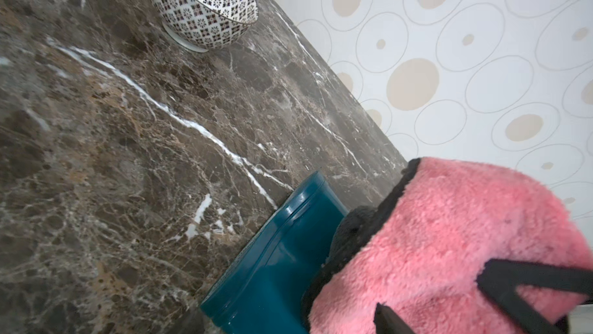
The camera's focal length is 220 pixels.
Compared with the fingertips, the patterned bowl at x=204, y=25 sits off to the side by 7.6 cm to the left.
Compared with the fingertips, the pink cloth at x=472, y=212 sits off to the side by 9.3 cm to the right.
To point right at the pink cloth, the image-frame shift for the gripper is up.
